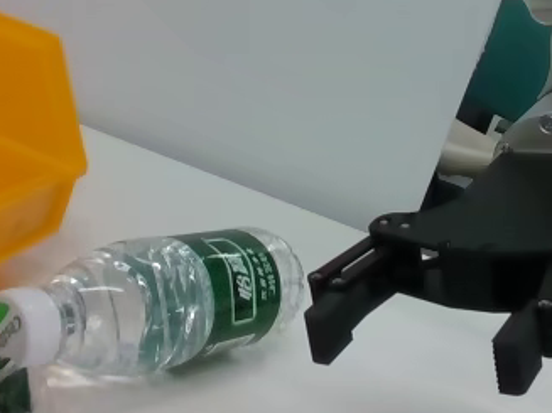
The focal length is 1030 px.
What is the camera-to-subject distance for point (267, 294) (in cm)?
50.1

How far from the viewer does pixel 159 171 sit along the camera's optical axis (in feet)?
2.59

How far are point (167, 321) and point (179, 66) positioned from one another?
1.388 ft

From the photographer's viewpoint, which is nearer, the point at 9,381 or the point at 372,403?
the point at 9,381

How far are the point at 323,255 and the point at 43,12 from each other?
1.064 ft

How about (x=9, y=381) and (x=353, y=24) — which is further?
(x=353, y=24)

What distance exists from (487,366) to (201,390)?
0.711 ft

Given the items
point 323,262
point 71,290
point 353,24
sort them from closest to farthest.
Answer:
point 71,290 → point 323,262 → point 353,24

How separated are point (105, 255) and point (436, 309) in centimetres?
31.0

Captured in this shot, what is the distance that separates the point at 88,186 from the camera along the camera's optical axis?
70.0 centimetres

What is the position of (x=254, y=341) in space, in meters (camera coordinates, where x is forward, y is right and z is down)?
(0.519, -0.011, 0.067)

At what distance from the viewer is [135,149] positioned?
824 mm

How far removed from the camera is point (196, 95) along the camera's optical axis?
840mm

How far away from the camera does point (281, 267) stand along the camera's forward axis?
0.52 metres

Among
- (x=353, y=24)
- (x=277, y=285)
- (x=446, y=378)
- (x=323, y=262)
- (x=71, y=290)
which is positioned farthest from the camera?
(x=353, y=24)

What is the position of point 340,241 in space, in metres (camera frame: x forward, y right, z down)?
(0.765, 0.048, 0.026)

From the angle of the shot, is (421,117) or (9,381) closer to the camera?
(9,381)

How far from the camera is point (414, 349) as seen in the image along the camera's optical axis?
2.011 ft

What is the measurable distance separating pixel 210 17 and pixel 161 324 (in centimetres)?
42.9

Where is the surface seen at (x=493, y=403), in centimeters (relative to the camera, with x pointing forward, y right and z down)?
(57.5, 12.0, 10.8)

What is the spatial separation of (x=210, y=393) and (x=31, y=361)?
0.10 metres

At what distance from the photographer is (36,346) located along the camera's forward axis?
0.40 meters

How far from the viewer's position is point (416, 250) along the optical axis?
39.6cm
